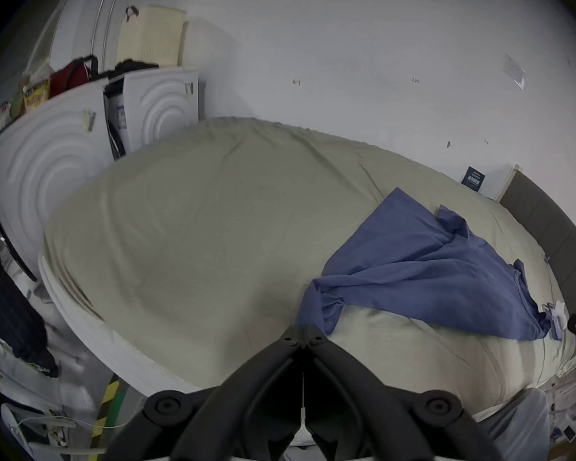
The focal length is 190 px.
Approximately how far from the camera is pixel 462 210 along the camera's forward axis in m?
0.501

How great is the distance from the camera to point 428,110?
2.562 ft

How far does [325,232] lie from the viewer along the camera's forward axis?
29.7cm

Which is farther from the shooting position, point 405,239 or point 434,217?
point 434,217

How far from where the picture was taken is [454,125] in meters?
0.761

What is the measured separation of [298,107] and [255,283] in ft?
3.616

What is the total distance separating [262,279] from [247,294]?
0.088 feet

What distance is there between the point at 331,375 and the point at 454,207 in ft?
2.343

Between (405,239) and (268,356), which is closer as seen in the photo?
(268,356)

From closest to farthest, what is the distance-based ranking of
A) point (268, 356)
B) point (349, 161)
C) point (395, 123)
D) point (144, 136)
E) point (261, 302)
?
point (268, 356) < point (261, 302) < point (349, 161) < point (144, 136) < point (395, 123)

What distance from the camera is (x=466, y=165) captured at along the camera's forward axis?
86.6 cm

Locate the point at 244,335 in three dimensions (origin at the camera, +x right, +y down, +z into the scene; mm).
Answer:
(-45, 106, 176)

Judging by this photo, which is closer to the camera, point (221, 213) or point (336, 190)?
point (221, 213)

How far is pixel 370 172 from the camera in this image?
50.5cm

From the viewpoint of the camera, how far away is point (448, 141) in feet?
2.739

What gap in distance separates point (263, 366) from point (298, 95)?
121.3cm

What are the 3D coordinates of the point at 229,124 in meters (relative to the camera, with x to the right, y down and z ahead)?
(-0.222, -0.393, 0.641)

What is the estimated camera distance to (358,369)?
2.36 inches

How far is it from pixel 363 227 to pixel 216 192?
0.863ft

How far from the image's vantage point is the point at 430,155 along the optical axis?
93.3cm

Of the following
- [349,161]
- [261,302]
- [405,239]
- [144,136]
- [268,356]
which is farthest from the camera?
[144,136]

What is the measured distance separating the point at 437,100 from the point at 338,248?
3.837 feet

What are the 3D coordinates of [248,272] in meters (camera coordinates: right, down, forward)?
(-0.049, 0.050, 0.230)
